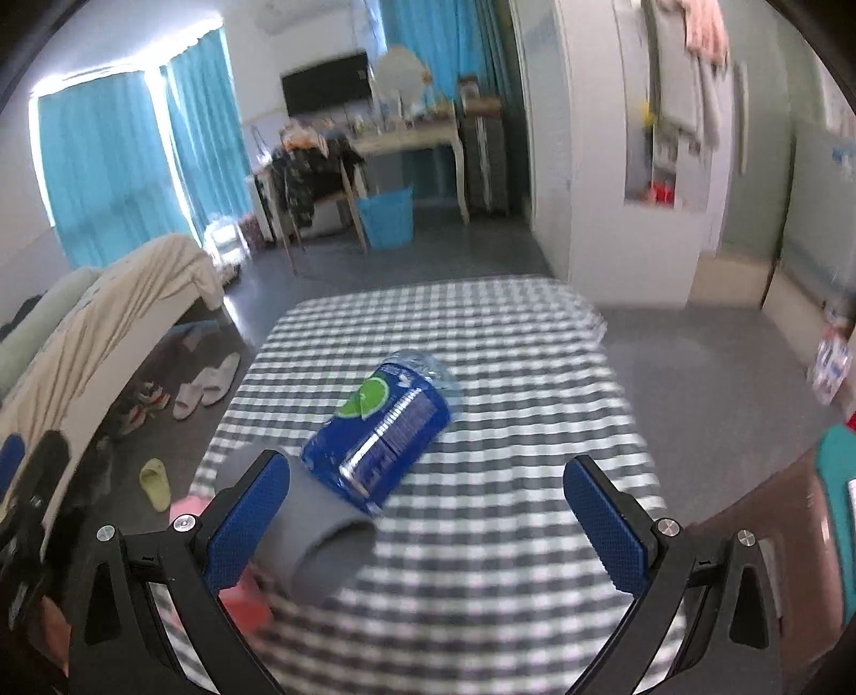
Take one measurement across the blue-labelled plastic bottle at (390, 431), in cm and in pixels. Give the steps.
Actual size ≈ 5.9 cm
Edge pixels: (349, 398), (420, 455)
Size in the image = √((420 - 349)² + (455 - 398)²) = 91 px
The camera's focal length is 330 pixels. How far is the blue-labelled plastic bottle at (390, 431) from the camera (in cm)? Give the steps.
Distance = focal length · actual size / size in the image = 330 · 5.9 / 91 = 21.4 cm
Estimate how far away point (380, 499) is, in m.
0.186
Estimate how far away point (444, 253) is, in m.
1.756
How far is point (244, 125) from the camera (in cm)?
202.0
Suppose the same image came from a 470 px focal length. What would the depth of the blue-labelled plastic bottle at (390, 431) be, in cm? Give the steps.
Distance = focal length · actual size / size in the image = 470 · 5.9 / 91 = 30.5 cm
